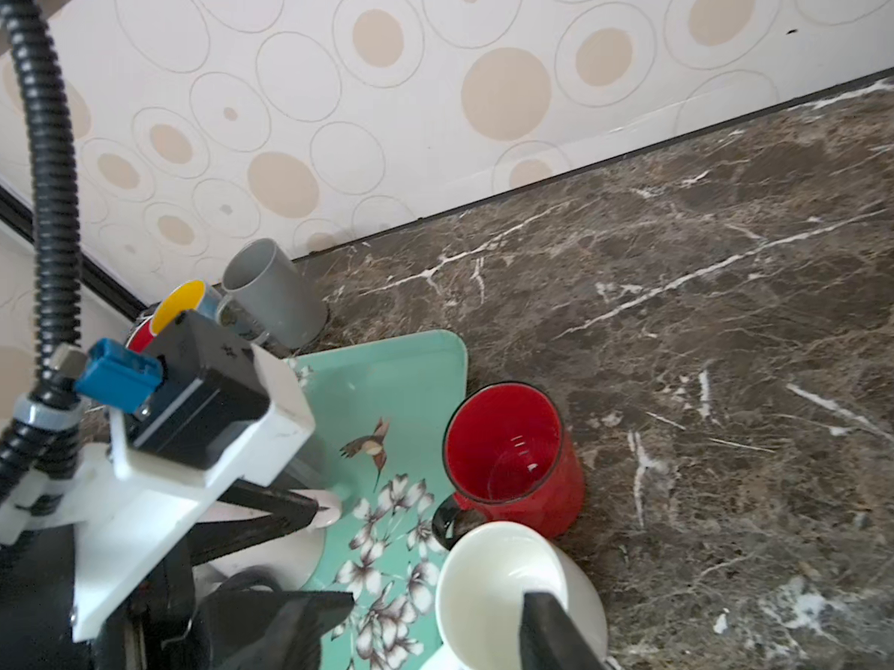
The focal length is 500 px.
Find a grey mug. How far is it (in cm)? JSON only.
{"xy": [263, 283], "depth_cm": 58.2}
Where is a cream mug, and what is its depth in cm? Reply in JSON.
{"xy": [504, 561], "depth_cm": 31.0}
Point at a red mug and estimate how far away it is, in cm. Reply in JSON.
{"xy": [513, 467], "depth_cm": 42.2}
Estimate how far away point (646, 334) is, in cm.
44.4
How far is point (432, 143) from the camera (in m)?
0.65
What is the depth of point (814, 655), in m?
0.28
